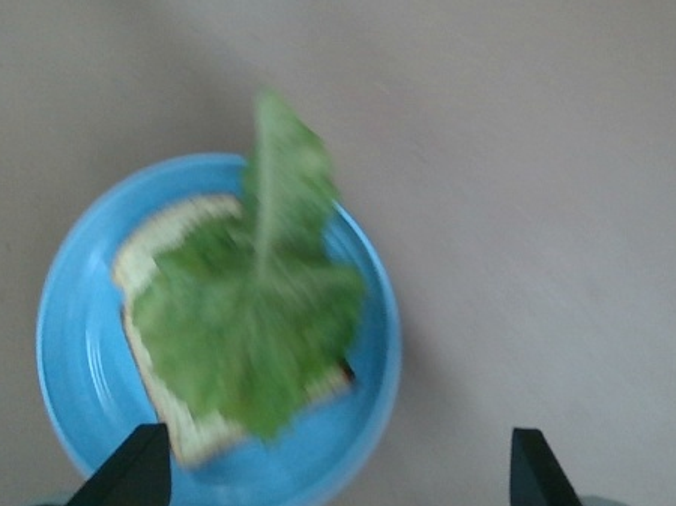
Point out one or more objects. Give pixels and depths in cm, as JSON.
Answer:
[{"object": "blue plate", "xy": [72, 365], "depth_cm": 33.7}]

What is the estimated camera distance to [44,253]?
0.360 meters

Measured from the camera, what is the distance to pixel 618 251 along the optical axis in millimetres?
310

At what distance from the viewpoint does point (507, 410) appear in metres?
0.316

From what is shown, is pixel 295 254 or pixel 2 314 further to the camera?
pixel 2 314

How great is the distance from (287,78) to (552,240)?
17.9cm

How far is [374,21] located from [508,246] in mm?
153

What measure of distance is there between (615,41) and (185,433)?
324 mm

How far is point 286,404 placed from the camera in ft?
1.012

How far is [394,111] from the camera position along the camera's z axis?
332mm

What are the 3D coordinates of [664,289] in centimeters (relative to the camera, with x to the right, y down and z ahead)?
(17.9, 2.0, 30.5)

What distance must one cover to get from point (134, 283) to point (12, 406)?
0.113 metres

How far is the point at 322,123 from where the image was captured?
0.338m

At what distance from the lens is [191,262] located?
31.7cm

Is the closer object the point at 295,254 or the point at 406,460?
the point at 295,254

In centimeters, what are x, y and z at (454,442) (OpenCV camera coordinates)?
(6.4, 10.4, 31.9)

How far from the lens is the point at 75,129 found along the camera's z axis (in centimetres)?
36.0
